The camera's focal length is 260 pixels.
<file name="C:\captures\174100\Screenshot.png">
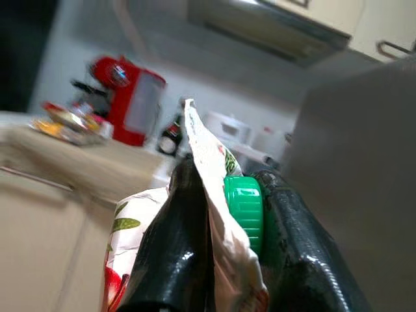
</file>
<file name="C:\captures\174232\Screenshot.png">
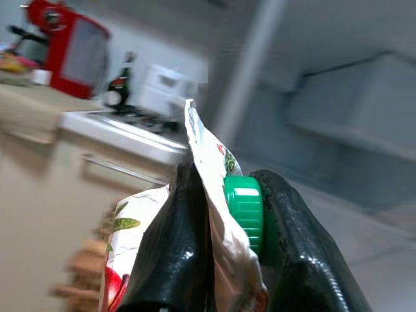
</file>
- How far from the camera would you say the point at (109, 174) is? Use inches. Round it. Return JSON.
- {"value_in": 25}
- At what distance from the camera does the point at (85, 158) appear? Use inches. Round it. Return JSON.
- {"value_in": 25}
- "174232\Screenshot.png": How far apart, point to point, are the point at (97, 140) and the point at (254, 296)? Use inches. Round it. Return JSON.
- {"value_in": 25}
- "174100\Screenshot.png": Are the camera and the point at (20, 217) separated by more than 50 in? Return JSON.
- {"value": false}
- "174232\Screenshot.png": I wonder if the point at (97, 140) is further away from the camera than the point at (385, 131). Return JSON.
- {"value": true}
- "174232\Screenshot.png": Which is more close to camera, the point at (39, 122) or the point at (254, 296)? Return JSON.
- {"value": "point at (254, 296)"}
